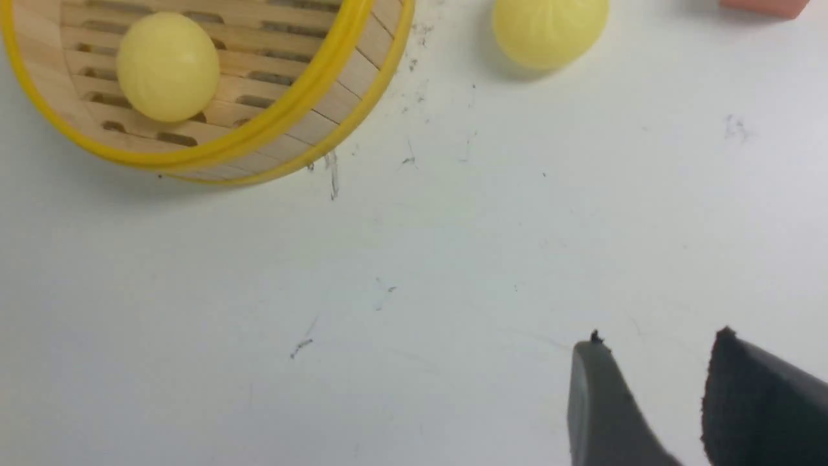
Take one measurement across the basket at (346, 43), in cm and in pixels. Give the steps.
Actual size ≈ 18.8 cm
Opposite edges: (26, 91), (383, 91)
Size in the image = 383 - 26 = 357 px
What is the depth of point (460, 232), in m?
0.306
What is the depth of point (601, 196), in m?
0.286
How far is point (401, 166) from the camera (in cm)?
31.7
